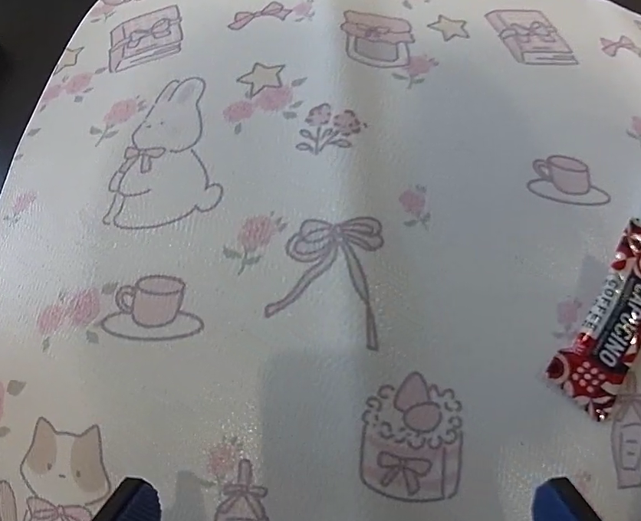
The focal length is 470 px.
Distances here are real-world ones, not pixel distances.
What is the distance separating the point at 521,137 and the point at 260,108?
10.1 cm

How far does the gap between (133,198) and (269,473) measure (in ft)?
0.349

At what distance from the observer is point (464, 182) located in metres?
0.161

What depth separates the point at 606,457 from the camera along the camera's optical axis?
0.404ft

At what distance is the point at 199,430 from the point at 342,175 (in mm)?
96

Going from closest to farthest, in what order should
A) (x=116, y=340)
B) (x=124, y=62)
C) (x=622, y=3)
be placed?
(x=116, y=340), (x=124, y=62), (x=622, y=3)

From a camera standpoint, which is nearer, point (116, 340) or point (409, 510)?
point (409, 510)

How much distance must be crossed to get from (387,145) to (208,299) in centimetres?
8.3

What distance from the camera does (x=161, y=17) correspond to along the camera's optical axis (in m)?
0.205

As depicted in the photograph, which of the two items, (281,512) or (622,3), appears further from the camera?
(622,3)

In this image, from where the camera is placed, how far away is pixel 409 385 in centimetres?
13.5

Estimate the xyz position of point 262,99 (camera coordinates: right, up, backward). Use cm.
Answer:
(-2.3, 6.4, -17.8)

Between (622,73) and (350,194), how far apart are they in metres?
0.159

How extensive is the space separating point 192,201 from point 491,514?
14.1 cm

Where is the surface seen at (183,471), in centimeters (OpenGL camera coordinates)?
(-4.2, -6.1, -12.7)

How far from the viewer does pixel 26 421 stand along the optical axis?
0.134m

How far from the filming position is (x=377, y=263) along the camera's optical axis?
0.491 ft

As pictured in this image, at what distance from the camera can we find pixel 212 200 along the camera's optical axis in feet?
0.528

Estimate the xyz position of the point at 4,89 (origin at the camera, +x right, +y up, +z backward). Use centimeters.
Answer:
(-16.5, 9.9, -19.8)

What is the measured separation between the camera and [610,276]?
0.133 metres

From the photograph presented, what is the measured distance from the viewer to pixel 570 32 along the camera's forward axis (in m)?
0.198

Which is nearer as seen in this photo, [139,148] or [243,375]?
[243,375]

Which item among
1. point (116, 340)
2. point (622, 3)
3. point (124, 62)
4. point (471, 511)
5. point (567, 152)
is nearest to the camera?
point (471, 511)
